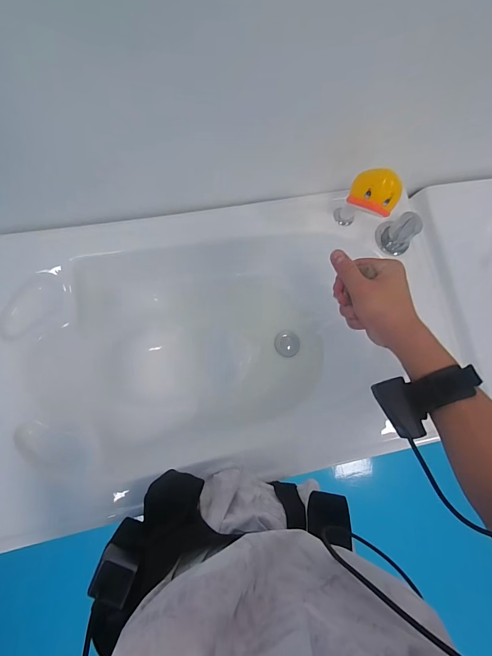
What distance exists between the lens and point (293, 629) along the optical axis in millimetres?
228

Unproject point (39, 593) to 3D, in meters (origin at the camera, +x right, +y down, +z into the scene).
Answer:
(-0.800, 1.030, 1.048)

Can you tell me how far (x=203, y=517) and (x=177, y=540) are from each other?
0.04m

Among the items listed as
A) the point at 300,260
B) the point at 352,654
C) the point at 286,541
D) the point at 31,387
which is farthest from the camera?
the point at 300,260

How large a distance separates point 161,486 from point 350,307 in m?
0.37

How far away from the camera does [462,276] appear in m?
0.85

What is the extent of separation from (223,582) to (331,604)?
98 mm

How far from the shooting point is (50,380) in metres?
0.57

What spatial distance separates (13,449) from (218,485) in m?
0.38

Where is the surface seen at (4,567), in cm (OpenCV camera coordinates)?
(-92.4, 91.8, 103.3)

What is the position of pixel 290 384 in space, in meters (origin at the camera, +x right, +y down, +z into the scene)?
(0.116, 0.165, 0.899)

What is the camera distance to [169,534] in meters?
0.39

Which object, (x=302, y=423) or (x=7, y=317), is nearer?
(x=7, y=317)

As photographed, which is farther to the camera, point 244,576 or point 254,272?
point 254,272

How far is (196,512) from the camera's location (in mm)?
402

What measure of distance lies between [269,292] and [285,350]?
15.7 cm

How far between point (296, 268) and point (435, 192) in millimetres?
335

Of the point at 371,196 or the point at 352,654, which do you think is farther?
the point at 371,196

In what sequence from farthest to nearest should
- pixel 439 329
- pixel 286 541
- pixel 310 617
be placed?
pixel 439 329, pixel 286 541, pixel 310 617

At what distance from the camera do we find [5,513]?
1.552 ft

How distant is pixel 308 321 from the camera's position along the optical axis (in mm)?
890

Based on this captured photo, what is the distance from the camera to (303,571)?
307 millimetres

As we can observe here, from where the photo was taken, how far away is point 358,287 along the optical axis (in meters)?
0.42
